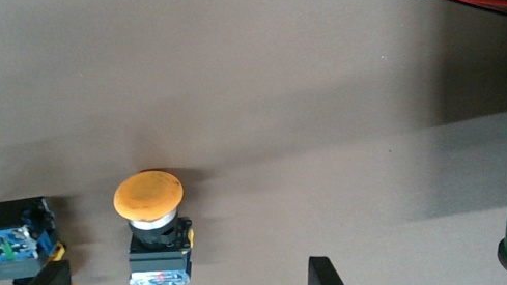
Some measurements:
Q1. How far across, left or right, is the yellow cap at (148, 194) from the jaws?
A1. 1.1 in to the left

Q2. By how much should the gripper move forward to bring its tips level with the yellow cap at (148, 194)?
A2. 2.4 in

